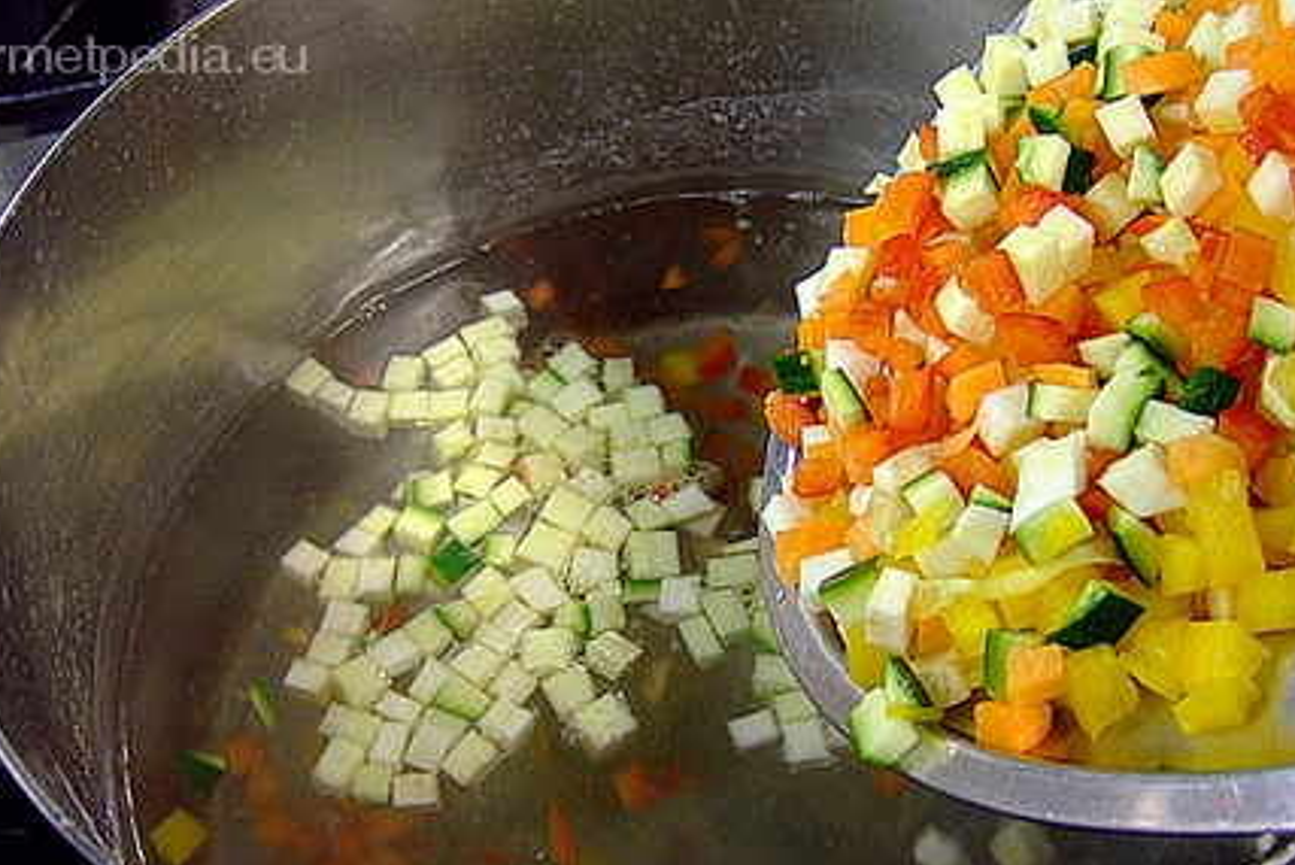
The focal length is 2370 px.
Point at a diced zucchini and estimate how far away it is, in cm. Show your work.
Location: (1096, 617)
Opposite edges: (1050, 641), (1132, 599)
Size in the image = √((1132 − 1050)² + (641 − 599)²) = 92 px
Physical size ≈ 1.2 cm
Distance = focal length × physical size ÷ size in the image = 2370 × 1.2 ÷ 92 = 30.9 cm
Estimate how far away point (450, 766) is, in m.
0.429
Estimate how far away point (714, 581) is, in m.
0.455
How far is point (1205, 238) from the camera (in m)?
0.338
